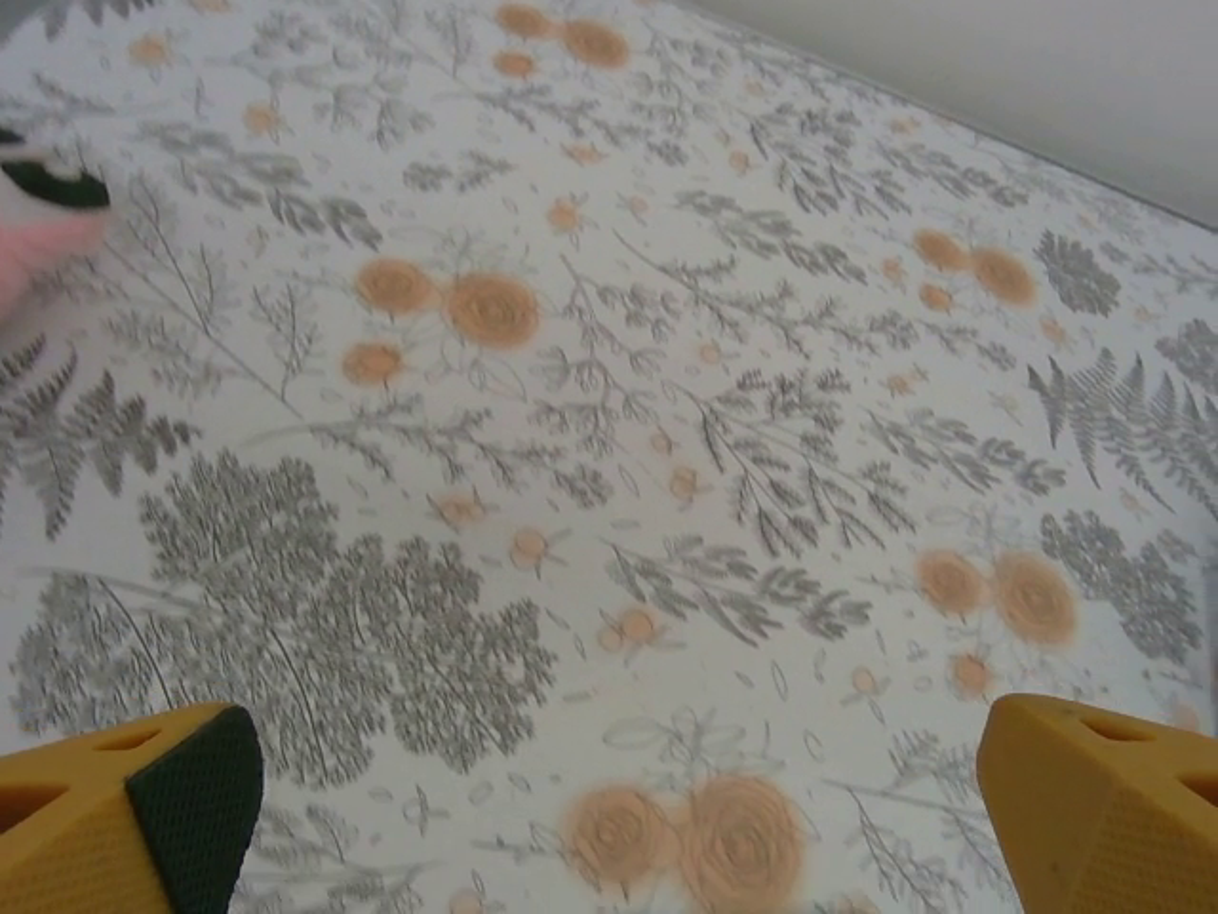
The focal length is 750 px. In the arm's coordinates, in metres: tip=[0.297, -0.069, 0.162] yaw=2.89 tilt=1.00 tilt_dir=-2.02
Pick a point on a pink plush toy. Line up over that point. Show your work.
Pink plush toy: pixel (52, 214)
Spot straight below the gripper: (470, 826)
Gap right in the image: about -0.146 m
Gap up in the image: about 0.161 m
Image right, in the arm's axes = (cos(yaw), sin(yaw)) = (cos(2.89), sin(2.89)) = (-0.969, 0.249)
Image up, in the arm's axes = (-sin(yaw), cos(yaw)) = (-0.249, -0.969)
Move = gap right * image right + gap up * image up = -0.146 * (-0.969, 0.249) + 0.161 * (-0.249, -0.969) = (0.101, -0.192) m
New position = tip + move = (0.297, -0.069) + (0.101, -0.192) = (0.398, -0.261) m
Distance to move = sqrt(0.101^2 + (-0.192)^2) = 0.217 m
Lined up before moving (within 0.02 m)? 0.217 >= 0.02, so no
